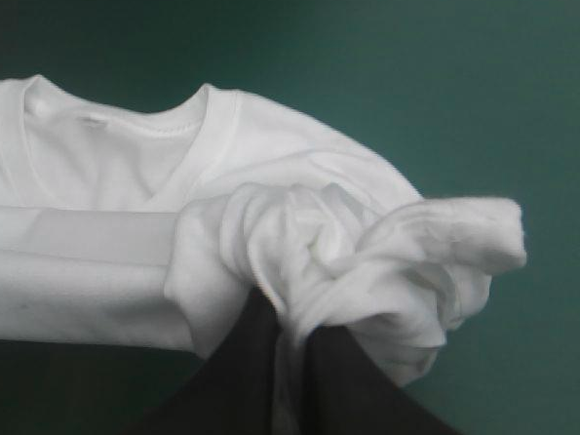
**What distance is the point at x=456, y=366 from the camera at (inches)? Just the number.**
11.1

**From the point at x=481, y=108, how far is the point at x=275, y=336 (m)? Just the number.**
0.277

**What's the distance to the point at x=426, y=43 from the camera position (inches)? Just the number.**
13.4

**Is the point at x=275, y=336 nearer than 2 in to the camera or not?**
No.

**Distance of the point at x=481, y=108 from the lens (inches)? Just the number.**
12.7

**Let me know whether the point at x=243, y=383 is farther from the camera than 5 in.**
No.

